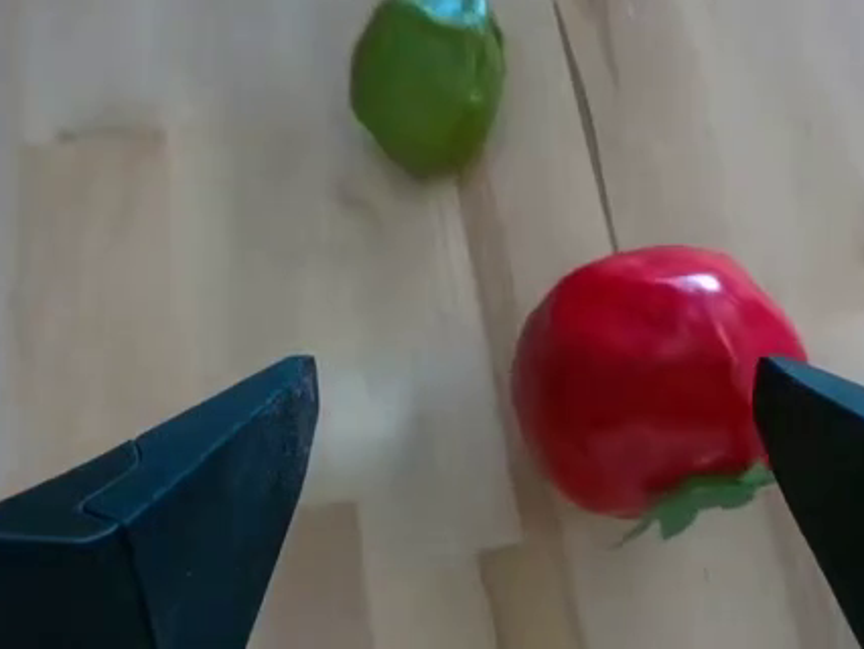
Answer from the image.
**Question:** Find the depth of the tomato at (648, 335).
**Answer:** Estimated at 13.2cm.

**Question:** How close are the fingertips to the small round green lime, distance-wise?
**Answer:** About 9.9cm.

**Question:** what sideways move puts the gripper in line with the tomato?
**Answer:** Looks like 2.2cm to the right.

